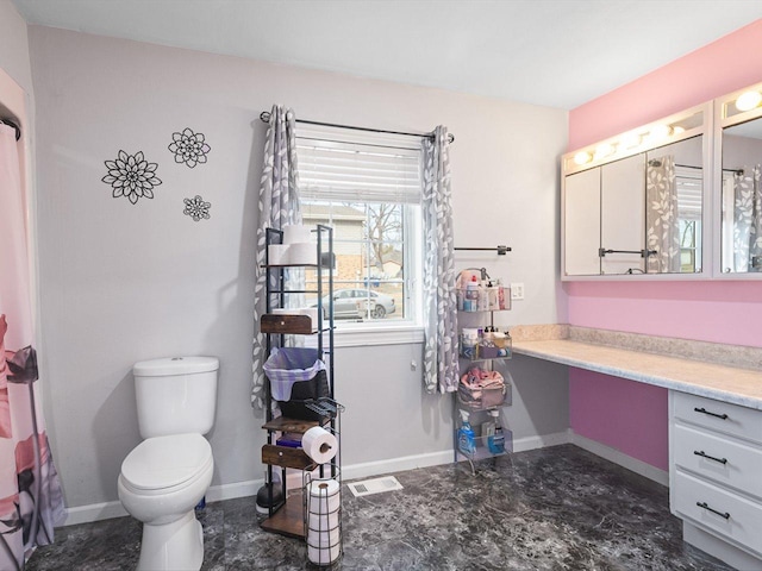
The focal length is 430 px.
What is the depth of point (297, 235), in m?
2.104
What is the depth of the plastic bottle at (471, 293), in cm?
264.6
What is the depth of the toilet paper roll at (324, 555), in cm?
177.9
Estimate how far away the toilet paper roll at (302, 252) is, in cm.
205.7
